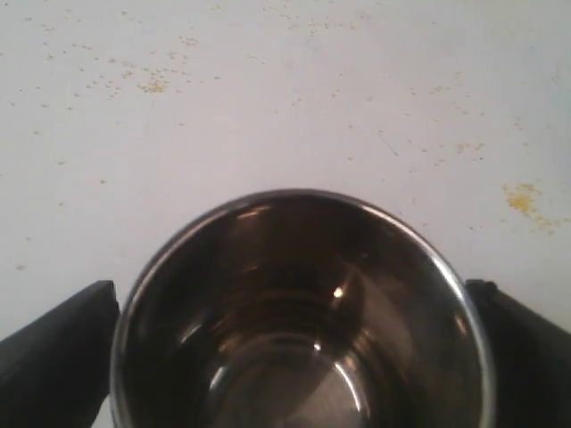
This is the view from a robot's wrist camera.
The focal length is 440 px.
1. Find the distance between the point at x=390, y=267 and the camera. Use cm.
The estimated depth of the point at x=390, y=267 from the camera is 10.4 cm.
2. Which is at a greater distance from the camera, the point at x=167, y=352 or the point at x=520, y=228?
Seen from the camera, of the point at x=167, y=352 and the point at x=520, y=228 the further one is the point at x=520, y=228.
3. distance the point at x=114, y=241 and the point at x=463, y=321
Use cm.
From the point at x=114, y=241 to the point at x=463, y=321 it is 13.3 cm.
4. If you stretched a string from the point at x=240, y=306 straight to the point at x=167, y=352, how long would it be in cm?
Going straight from the point at x=240, y=306 to the point at x=167, y=352 covers 2.8 cm.
